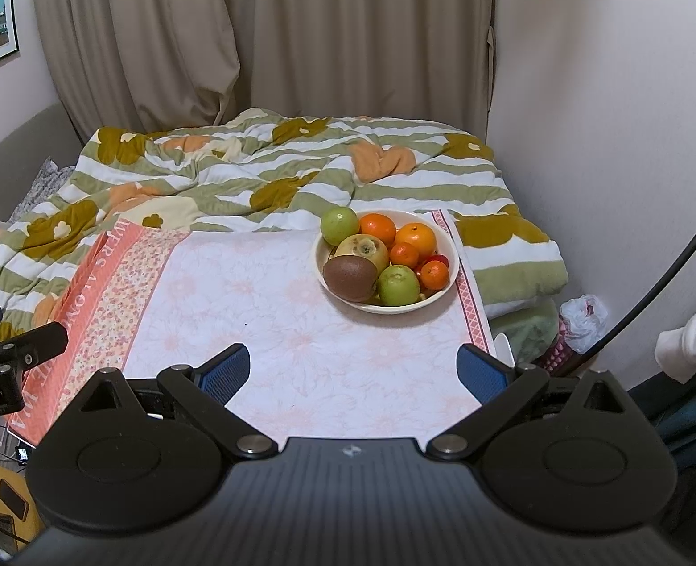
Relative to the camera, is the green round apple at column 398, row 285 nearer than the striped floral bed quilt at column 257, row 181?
yes
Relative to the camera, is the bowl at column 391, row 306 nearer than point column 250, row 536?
no
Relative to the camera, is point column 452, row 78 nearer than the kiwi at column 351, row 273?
no
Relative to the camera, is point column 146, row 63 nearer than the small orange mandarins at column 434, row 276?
no
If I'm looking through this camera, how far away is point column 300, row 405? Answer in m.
~0.342 meters
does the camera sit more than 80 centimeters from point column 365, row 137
yes
